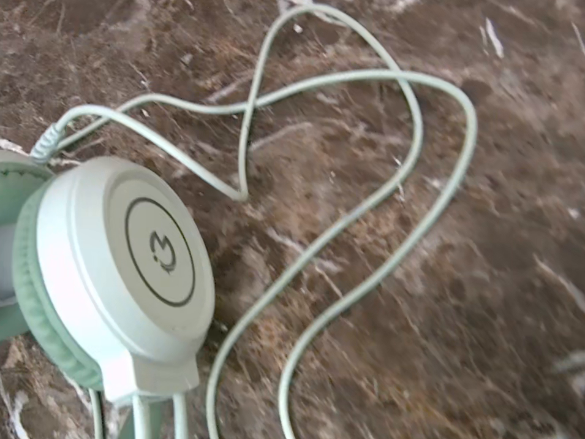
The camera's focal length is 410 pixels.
[request] Check: the spot at pixel (329, 195) nearer than 30 centimeters to camera?
1: No
2: Yes
[reply] 2
[request] Check if the spot at pixel (329, 2) is closer to camera than the spot at pixel (163, 204).
1: Yes
2: No
[reply] 2
[request] Depth-wise, which is further back, the spot at pixel (228, 319) or the spot at pixel (225, 130)?
1: the spot at pixel (228, 319)
2: the spot at pixel (225, 130)
[reply] 2
[request] Give me the range from the camera to the spot at pixel (163, 13).
1: 19.8 centimeters
2: 33.7 centimeters
3: 6.8 centimeters
4: 11.6 centimeters
[reply] 2
[request] Please tell me the depth of the spot at pixel (457, 260) as seen from the camera.
1: 21.5 centimeters
2: 10.3 centimeters
3: 2.4 centimeters
4: 4.9 centimeters
[reply] 1
